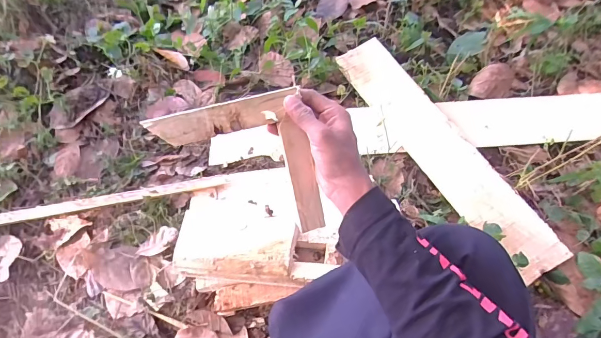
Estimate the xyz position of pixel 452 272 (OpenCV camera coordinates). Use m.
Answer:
(0.150, 0.102, 0.363)

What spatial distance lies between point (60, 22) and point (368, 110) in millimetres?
770

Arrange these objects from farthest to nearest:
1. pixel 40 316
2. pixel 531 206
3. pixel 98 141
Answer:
1. pixel 98 141
2. pixel 531 206
3. pixel 40 316

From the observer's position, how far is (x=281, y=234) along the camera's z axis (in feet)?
1.893

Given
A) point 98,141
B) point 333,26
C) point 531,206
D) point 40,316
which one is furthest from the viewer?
point 333,26

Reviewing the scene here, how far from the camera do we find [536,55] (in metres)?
0.844

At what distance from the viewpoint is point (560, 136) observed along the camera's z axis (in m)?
0.705

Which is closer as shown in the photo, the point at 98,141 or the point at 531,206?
the point at 531,206

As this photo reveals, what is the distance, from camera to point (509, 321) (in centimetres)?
34.6

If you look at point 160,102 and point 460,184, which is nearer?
point 460,184

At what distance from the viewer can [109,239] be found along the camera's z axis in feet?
2.143

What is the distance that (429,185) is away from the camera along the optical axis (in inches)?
28.64

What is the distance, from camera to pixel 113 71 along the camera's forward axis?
781 millimetres

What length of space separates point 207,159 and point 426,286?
20.75 inches

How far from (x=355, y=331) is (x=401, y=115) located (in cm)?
47.4

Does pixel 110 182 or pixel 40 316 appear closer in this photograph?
pixel 40 316

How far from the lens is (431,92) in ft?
2.616

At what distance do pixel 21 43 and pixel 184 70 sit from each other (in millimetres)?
376

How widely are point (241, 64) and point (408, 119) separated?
416 mm

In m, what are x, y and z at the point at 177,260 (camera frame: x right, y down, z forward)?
(-0.190, 0.141, 0.566)

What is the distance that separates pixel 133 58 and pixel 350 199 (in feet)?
2.245

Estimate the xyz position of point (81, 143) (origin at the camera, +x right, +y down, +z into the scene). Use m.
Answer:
(-0.452, -0.052, 0.759)

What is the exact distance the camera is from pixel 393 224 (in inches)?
14.54
